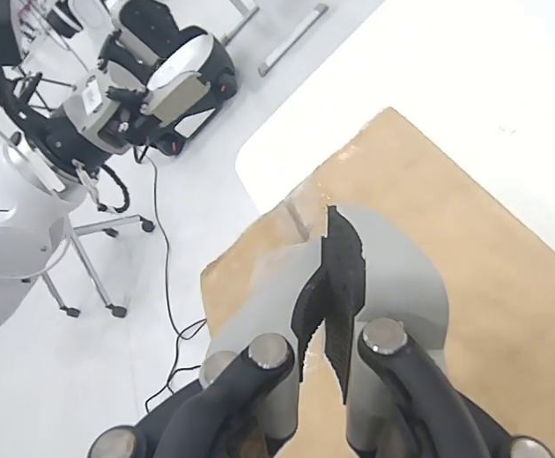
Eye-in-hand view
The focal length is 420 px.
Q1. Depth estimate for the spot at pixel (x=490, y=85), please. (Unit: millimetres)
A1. 496

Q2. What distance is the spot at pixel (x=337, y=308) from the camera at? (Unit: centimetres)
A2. 11.1

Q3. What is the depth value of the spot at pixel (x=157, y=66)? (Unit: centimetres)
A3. 41.0

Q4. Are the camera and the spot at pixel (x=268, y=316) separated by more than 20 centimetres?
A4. No.

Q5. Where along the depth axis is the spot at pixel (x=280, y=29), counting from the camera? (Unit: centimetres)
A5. 238.9

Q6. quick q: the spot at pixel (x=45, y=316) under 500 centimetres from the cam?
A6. Yes.

